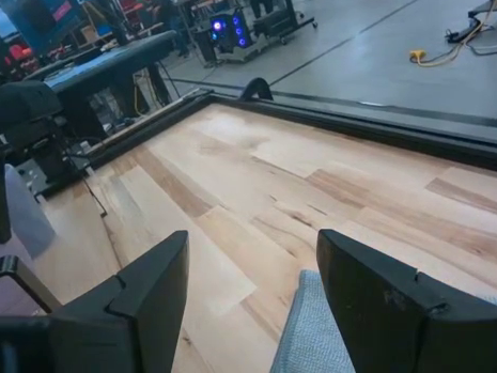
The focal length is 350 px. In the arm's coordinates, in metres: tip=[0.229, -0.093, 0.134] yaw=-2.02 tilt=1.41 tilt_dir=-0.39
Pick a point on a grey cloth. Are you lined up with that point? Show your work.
Grey cloth: pixel (312, 352)
Going straight down, the gripper lands: below the image
Gap right in the image ≈ 0.002 m
Gap up in the image ≈ 0.051 m
Image right, in the arm's axes = (cos(yaw), sin(yaw)) = (cos(-2.02), sin(-2.02)) = (-0.434, -0.901)
Image up, in the arm's axes = (-sin(yaw), cos(yaw)) = (0.901, -0.434)
Move = gap right × image right + gap up × image up = 0.002 × (-0.434, -0.901) + 0.051 × (0.901, -0.434) = (0.045, -0.024) m
Goal = tip + move = (0.229, -0.093) + (0.045, -0.024) = (0.274, -0.117) m
Length of the move = √(0.045² + (-0.024)²) = 0.051 m
Lined up (within 0.02 m)? 0.051 ≥ 0.02, so no
